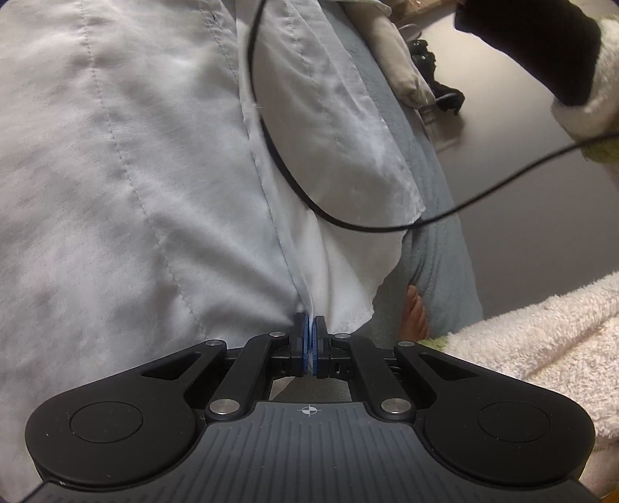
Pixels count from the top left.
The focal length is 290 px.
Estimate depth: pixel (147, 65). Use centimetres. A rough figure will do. 10 cm.
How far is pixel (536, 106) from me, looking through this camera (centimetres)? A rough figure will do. 101 cm.
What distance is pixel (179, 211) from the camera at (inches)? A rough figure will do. 4 in.
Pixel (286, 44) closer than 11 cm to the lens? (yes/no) No.
